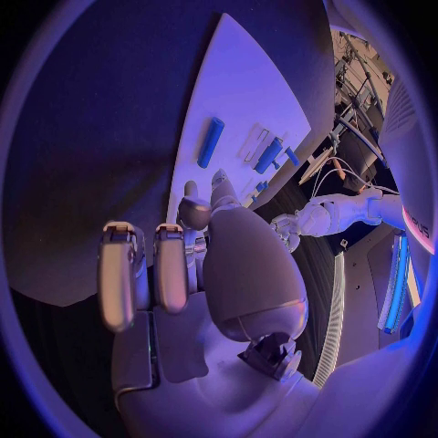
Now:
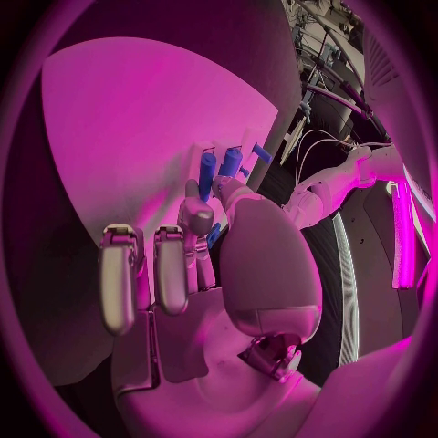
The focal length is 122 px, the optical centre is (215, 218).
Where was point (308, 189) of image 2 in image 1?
[321, 204]
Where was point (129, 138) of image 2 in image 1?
[234, 94]
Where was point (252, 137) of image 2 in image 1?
[288, 140]
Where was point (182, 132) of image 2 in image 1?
[255, 110]
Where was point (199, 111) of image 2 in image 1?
[267, 103]
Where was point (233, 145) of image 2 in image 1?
[278, 136]
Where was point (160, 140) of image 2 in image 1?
[244, 107]
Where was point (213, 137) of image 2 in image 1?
[267, 124]
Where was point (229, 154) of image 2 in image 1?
[275, 141]
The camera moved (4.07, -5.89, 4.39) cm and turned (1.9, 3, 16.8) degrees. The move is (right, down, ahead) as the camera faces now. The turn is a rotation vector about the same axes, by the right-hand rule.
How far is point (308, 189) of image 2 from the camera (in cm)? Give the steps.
In image 1: (321, 204)
Lens distortion: too large to triangulate
Estimated depth ≈ 31.2 cm
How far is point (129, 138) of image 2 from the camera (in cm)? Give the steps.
In image 1: (234, 94)
Lens distortion: too large to triangulate
Estimated depth ≈ 6.2 cm
